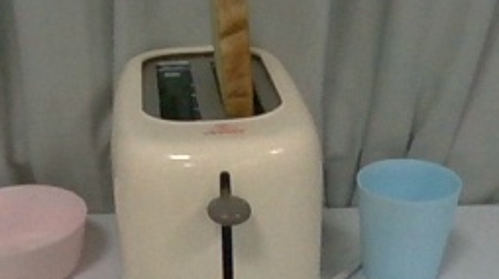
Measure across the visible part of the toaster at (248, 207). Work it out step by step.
Actual size ~ 12.5 cm
Opposite edges: (116, 207), (321, 207)
Size in pixels = 321 - 116 = 205 px
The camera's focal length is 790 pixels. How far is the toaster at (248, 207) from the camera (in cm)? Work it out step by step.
Distance from the camera = focal length * actual size / size in pixels = 790 * 12.5 / 205 = 48.2 cm
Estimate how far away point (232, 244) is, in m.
0.469
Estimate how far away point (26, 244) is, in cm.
66.6
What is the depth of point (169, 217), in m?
0.462
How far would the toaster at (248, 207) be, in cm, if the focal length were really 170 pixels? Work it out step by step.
Distance from the camera = focal length * actual size / size in pixels = 170 * 12.5 / 205 = 10.4 cm
